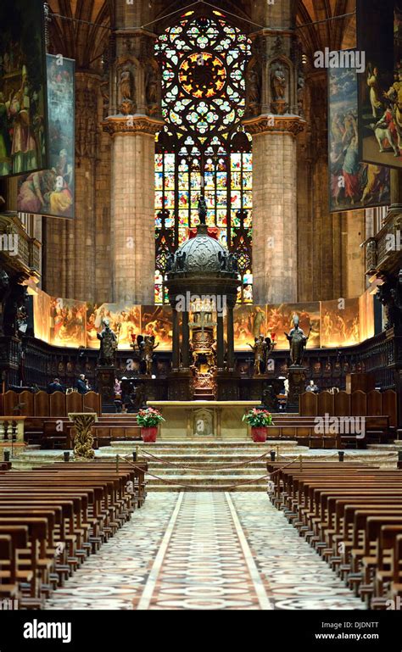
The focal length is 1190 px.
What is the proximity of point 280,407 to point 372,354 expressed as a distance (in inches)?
154

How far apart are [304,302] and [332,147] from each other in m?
13.1

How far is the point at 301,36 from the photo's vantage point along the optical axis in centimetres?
5319

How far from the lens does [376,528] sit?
8758 millimetres

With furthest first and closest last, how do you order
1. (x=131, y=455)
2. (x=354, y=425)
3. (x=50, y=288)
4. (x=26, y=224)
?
1. (x=50, y=288)
2. (x=26, y=224)
3. (x=354, y=425)
4. (x=131, y=455)

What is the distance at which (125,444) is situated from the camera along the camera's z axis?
84.4 feet

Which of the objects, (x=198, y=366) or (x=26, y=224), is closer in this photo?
(x=198, y=366)

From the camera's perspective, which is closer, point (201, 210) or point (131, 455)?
point (131, 455)

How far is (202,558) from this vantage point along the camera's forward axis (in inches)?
472

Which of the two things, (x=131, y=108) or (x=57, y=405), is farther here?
(x=131, y=108)

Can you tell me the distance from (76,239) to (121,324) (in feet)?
28.2

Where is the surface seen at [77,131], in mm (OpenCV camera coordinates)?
(-5313, -8363, 51375)

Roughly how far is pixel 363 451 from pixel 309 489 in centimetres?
1393

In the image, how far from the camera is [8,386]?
33.8m

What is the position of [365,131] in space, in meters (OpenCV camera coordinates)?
(3.95, -4.67, 28.69)

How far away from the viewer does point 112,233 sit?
45781 mm

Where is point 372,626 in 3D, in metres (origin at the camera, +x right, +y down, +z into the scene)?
(0.97, 1.70, 6.75)

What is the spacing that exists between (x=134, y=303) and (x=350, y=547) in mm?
34399

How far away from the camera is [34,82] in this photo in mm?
28672

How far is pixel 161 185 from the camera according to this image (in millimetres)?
52094

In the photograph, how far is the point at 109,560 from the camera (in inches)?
475

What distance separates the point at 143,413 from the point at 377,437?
7.57m

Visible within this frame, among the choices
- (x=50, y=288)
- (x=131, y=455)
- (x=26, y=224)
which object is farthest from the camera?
(x=50, y=288)
